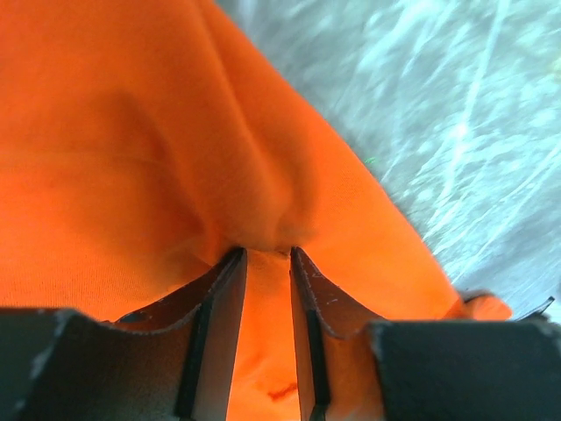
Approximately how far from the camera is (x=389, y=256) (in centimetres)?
20.8

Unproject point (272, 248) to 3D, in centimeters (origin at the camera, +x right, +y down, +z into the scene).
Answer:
(-0.3, 1.6, 15.0)

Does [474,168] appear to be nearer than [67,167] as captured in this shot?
No

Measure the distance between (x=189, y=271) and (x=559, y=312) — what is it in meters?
0.835

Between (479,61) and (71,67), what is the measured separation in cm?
15.5

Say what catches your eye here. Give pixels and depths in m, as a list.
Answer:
- orange-red t-shirt [132,159]: 0.103 m

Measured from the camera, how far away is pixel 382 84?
13.1 cm

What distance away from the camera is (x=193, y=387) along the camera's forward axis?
0.069m

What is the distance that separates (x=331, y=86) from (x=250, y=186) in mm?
45

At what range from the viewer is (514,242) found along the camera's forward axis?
331 millimetres

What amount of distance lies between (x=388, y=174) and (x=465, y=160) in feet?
0.196

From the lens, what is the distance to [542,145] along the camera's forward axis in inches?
8.94

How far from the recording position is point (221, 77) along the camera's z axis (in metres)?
0.097

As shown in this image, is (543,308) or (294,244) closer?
(294,244)

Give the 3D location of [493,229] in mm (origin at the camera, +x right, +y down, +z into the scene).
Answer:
(178, 14, 283)

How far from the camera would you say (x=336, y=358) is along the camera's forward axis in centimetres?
4.7

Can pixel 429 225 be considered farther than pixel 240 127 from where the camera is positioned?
Yes

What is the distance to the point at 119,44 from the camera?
83mm
